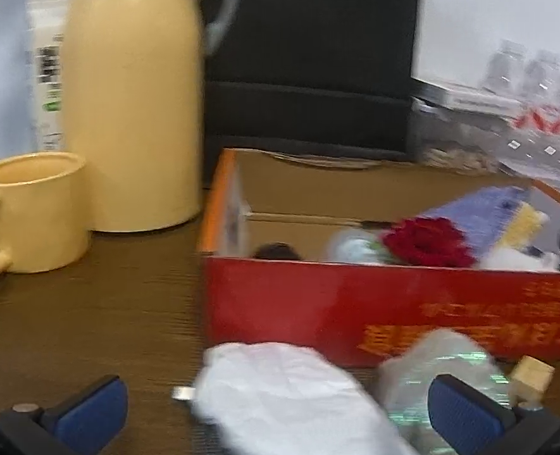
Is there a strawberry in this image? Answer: No
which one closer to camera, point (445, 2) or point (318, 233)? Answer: Point (318, 233), by the look of it.
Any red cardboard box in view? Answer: Yes
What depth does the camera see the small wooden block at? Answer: 0.24 metres.
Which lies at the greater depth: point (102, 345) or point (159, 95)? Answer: Point (159, 95), I'd say.
